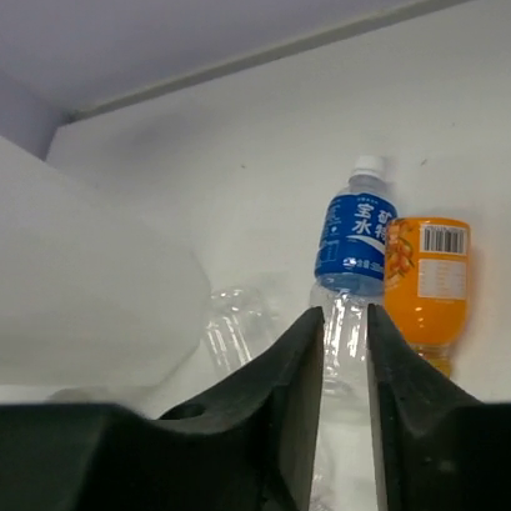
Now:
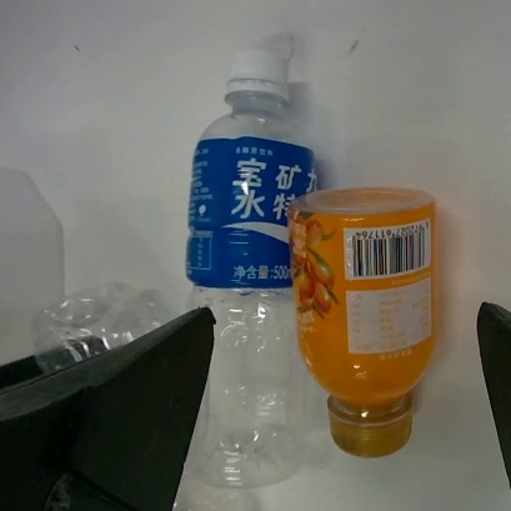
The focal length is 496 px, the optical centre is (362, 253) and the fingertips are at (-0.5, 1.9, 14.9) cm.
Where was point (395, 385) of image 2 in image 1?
[442, 334]
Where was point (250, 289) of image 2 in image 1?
[357, 274]
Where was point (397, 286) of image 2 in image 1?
[447, 259]
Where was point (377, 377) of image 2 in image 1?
[433, 323]
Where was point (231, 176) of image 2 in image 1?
[354, 211]
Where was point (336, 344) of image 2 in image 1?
[410, 292]
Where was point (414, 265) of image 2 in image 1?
[457, 251]
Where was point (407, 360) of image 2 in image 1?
[451, 309]
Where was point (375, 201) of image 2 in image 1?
[437, 217]
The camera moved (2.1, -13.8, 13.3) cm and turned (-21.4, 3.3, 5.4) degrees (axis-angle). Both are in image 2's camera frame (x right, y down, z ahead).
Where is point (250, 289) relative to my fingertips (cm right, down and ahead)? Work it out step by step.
Same point in image 1: (357, 274)
Lens distortion: small
Without the rotation = (357, 274) rotated by (21.4, -3.3, -5.4) degrees = (320, 84)
Disparity in y = 84 - 289 = -205 px
Pixels from centre = 84 - 253 = -169 px
Depth = (focal length × move down - pixels from centre × move ahead) / disparity = (496 × (-13.8) - (-169) × 13.3) / (-205) = (-6844.8 - (-2247.7)) / (-205) = -4597.1 / (-205) = 22.4 cm
Right of the camera = (x - centre x) × depth / focal length = (250 - 362) × 22.4 / 496 = -5.1 cm
Down from the camera = (y - centre y) × depth / focal length = (289 - 253) × 22.4 / 496 = 1.6 cm
Offset = (right, down, depth) - fingertips = (-5.1, 1.6, 22.4) - (-0.5, 1.9, 14.9) = (-4.6, -0.3, 7.5) cm
Would closing now pinch that exact spot? no
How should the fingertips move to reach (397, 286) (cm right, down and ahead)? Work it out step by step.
Same point in image 1: (447, 259)
Lens distortion: small
Without the rotation = (447, 259) rotated by (21.4, -3.3, -5.4) degrees = (414, 59)
Disparity in y = 59 - 286 = -227 px
Pixels from centre = 59 - 253 = -194 px
Depth = (focal length × move down - pixels from centre × move ahead) / disparity = (496 × (-13.8) - (-194) × 13.3) / (-227) = (-6844.8 - (-2580.2)) / (-227) = -4264.6 / (-227) = 18.8 cm
Right of the camera = (x - centre x) × depth / focal length = (397 - 362) × 18.8 / 496 = 1.3 cm
Down from the camera = (y - centre y) × depth / focal length = (286 - 253) × 18.8 / 496 = 1.3 cm
Offset = (right, down, depth) - fingertips = (1.3, 1.3, 18.8) - (-0.5, 1.9, 14.9) = (1.8, -0.6, 3.9) cm
Would closing now pinch that exact spot? no
